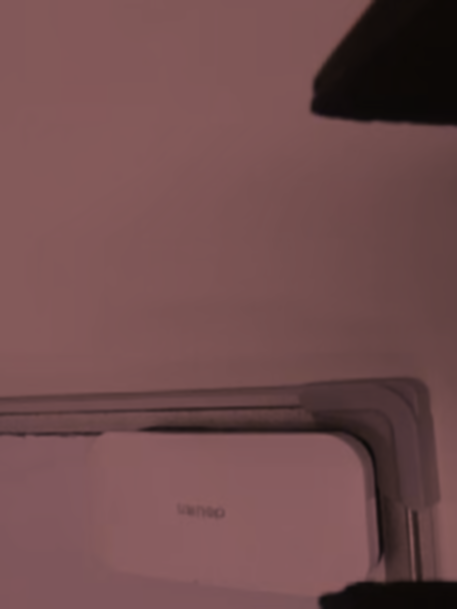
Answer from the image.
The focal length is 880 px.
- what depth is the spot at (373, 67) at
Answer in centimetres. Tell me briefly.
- In camera coordinates, the spot at (373, 67) has a depth of 10.1 cm.
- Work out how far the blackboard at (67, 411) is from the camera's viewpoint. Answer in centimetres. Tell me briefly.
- The range from the camera to the blackboard at (67, 411) is 42.7 cm.
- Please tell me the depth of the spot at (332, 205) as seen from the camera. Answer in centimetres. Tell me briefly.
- The estimated depth of the spot at (332, 205) from the camera is 35.7 cm.
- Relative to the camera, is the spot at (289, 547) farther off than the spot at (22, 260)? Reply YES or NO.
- NO
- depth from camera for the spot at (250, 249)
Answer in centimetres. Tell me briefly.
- From the lens, the spot at (250, 249) is about 37.8 cm away.
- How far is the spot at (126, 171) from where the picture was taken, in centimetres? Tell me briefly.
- From the viewpoint of this photo, the spot at (126, 171) is 41.5 cm away.
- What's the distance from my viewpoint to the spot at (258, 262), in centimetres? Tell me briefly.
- Measured from the camera, the spot at (258, 262) is 37.5 cm away.
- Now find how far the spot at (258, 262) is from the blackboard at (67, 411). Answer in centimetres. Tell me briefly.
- From the blackboard at (67, 411) to the spot at (258, 262) it is 12.7 cm.
